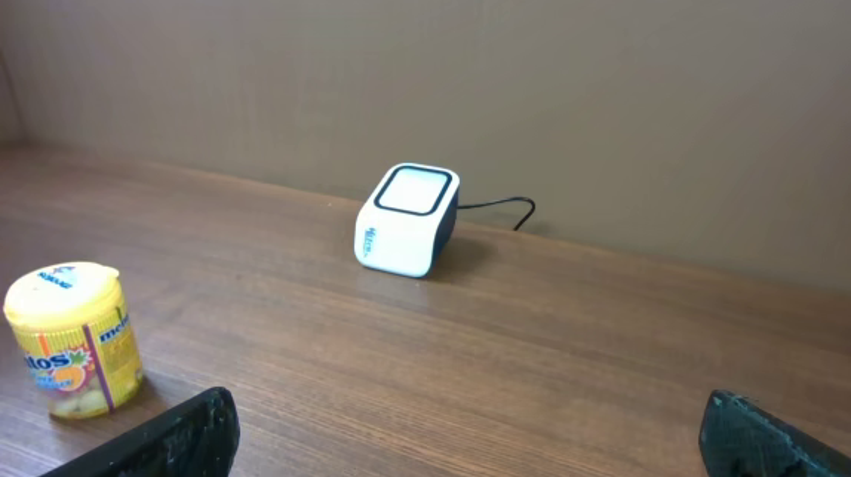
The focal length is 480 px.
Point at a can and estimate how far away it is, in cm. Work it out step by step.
Pixel: (64, 304)
Edge pixels: (54, 265), (92, 416)
Apparent size = sqrt((92 - 54)**2 + (416 - 265)**2) = 156 px
Physical size ~ 10.3 cm
Distance = focal length * physical size / apparent size = 480 * 10.3 / 156 = 31.7 cm
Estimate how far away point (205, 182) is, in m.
0.722
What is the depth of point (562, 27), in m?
0.546
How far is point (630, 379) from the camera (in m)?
0.394
